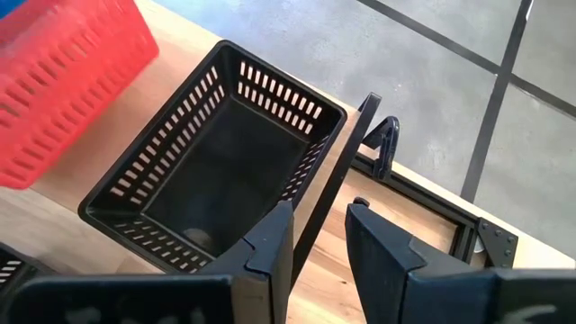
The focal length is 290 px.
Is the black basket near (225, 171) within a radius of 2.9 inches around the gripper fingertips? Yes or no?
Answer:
No
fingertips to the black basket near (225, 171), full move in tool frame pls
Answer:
2.7 inches to the left, 1.4 inches down, 5.2 inches forward
